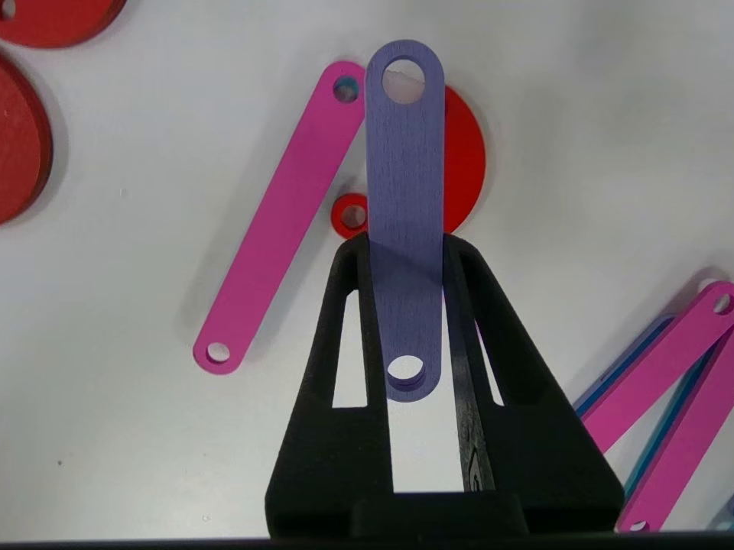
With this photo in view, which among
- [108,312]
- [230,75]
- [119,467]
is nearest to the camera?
[230,75]

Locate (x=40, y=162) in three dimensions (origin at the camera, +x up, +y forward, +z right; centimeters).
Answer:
(4.1, 17.9, -11.9)

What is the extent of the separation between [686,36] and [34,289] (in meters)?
0.274

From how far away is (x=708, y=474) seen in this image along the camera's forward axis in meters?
0.240

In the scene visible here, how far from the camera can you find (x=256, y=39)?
17.7 centimetres

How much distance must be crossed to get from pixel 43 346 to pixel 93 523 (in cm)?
9.1

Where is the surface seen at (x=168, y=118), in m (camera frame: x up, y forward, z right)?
(0.058, 0.184, -0.074)

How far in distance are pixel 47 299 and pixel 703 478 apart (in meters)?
0.313

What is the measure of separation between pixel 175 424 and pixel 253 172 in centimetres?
11.7

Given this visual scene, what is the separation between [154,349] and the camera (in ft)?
0.687

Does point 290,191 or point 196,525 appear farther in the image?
point 196,525

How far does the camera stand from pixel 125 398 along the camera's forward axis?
215 mm

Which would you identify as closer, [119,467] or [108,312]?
[108,312]

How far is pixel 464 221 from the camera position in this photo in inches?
7.54

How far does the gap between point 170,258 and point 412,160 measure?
122mm

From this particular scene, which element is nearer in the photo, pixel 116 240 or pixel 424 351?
pixel 424 351

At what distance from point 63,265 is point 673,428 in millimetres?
271

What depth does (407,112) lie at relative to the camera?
11.5 centimetres

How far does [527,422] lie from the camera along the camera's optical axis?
7.6 centimetres

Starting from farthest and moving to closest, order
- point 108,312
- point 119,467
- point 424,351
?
1. point 119,467
2. point 108,312
3. point 424,351

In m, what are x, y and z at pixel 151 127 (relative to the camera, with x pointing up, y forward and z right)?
(0.055, 0.184, -0.081)

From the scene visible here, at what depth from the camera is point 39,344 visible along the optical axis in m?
0.207

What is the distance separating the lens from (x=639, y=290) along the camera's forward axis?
21.1cm
